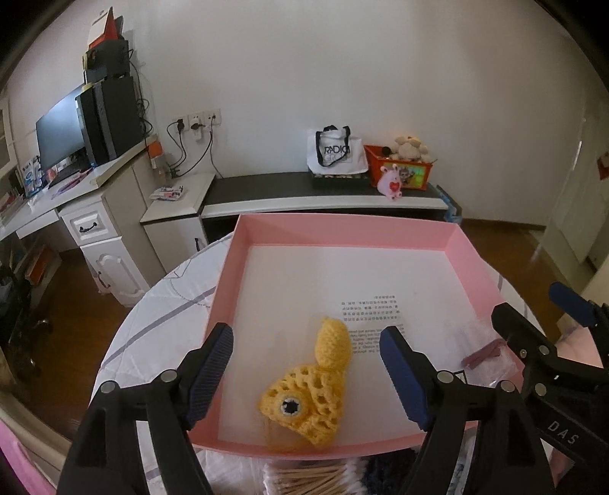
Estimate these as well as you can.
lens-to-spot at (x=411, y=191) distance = 1.091 m
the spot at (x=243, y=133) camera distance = 0.907 m
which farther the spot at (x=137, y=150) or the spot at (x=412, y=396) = The spot at (x=137, y=150)
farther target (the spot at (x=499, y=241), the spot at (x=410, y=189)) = The spot at (x=499, y=241)
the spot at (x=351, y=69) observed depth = 0.734 m
